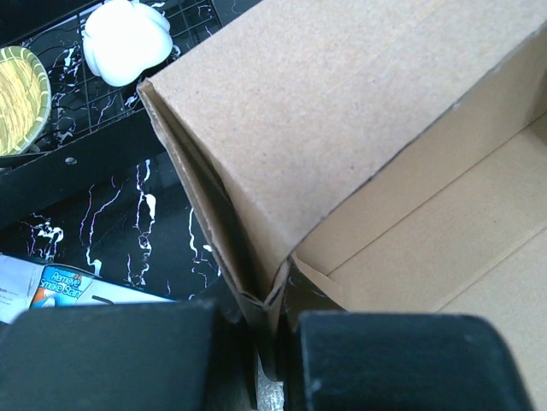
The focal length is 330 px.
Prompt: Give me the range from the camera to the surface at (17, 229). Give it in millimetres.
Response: 329 mm or so.

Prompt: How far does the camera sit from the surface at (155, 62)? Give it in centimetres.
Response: Approximately 33.2 cm.

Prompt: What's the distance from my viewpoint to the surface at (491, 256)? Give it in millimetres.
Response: The surface at (491, 256) sits about 224 mm away.

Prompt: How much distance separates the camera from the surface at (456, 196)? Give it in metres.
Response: 0.244 m from the camera.

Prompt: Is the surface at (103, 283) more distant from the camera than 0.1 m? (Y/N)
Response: Y

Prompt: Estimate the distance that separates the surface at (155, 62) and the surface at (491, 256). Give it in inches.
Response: They're about 13.3 in apart.

